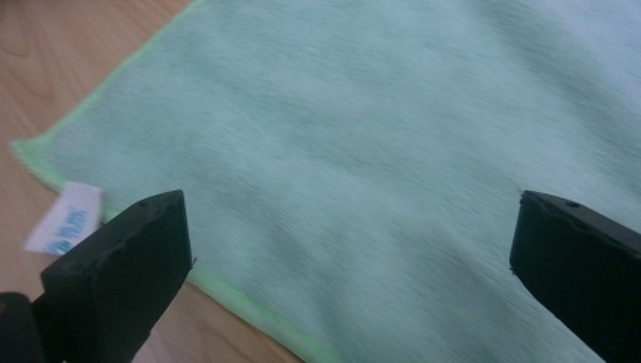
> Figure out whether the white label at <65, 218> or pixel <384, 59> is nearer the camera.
The white label at <65, 218> is closest.
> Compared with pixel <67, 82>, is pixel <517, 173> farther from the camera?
no
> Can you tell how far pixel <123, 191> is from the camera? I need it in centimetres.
13.7 centimeters from the camera.
